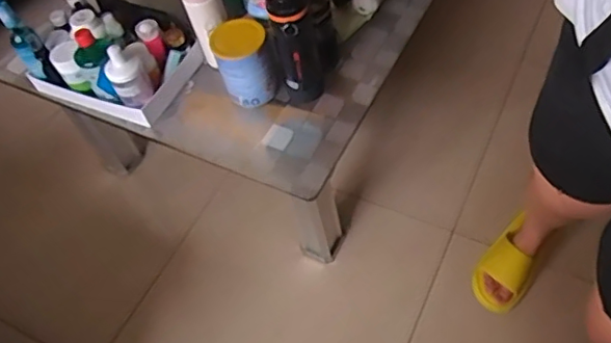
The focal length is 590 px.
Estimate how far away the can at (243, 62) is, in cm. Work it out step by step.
Edge pixels: (232, 19), (254, 107)
Real span ≈ 17.7 cm
Apparent span = √((254 − 232)² + (107 − 19)²) = 91 px
Distance from the camera = focal length × real span ÷ apparent span = 590 × 17.7 ÷ 91 = 114.8 cm
